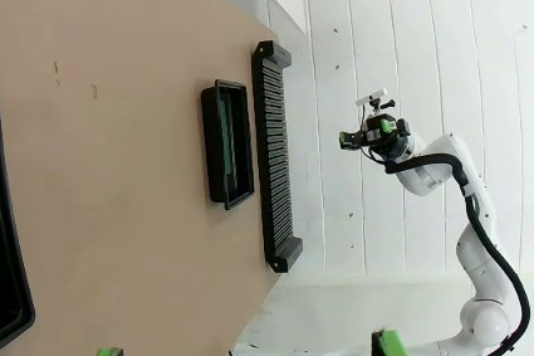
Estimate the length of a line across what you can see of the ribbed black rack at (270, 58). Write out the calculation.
True span ≈ 46.9 cm
Opposite edges: (270, 42), (284, 271)
Span in pixels = √((284 - 270)² + (271 - 42)²) = 229 px
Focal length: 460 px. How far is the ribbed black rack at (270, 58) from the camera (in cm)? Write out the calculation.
Distance from the camera = focal length × true span / span in pixels = 460 × 46.9 / 229 = 94.2 cm
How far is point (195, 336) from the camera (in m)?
0.596
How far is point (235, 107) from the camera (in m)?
0.733
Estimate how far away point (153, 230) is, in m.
0.496
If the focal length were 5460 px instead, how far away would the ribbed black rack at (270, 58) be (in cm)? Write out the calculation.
Distance from the camera = focal length × true span / span in pixels = 5460 × 46.9 / 229 = 1118.2 cm
